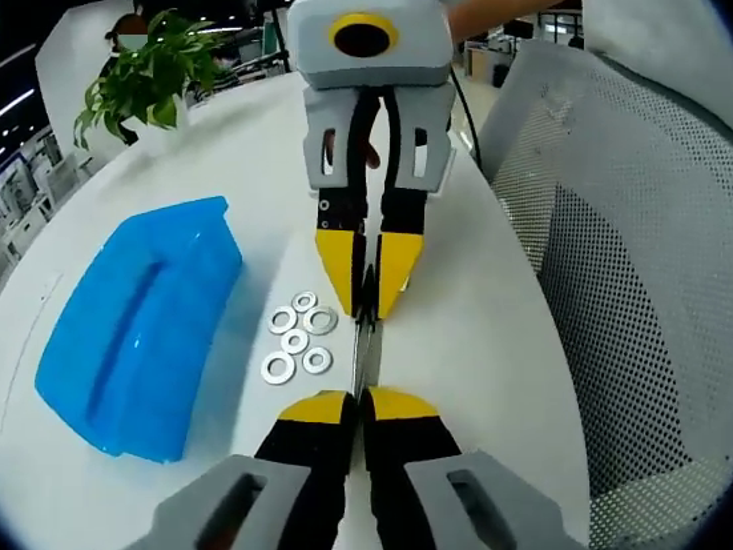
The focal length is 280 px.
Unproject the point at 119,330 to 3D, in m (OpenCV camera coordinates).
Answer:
(-0.194, 0.047, 0.154)

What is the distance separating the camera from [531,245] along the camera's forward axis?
21.2cm

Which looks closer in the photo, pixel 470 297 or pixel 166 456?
pixel 166 456

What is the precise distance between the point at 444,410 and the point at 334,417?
0.056 meters

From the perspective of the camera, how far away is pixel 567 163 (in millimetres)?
180

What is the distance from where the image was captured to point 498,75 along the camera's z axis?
371.4cm

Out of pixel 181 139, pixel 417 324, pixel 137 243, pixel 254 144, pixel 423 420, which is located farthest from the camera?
pixel 181 139

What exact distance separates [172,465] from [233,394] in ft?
0.196

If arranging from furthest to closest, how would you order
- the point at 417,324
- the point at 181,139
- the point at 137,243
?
the point at 181,139 > the point at 137,243 > the point at 417,324

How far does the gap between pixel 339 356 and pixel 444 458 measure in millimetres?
90

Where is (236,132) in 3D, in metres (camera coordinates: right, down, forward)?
(-0.259, -0.283, 0.465)

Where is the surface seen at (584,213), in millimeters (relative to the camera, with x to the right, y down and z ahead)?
(167, -44, 163)

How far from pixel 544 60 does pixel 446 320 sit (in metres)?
0.273

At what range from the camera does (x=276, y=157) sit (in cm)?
33.1

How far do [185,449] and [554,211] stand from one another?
30.6cm

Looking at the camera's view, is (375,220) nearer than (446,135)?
No

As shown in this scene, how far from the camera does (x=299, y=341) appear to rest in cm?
14.8

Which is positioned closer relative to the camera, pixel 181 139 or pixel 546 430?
pixel 546 430

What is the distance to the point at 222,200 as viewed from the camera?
0.537ft

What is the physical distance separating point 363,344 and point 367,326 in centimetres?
1.1

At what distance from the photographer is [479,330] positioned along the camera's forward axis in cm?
14.1

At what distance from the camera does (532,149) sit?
22.1 cm

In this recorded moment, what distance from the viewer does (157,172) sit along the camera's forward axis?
400 mm
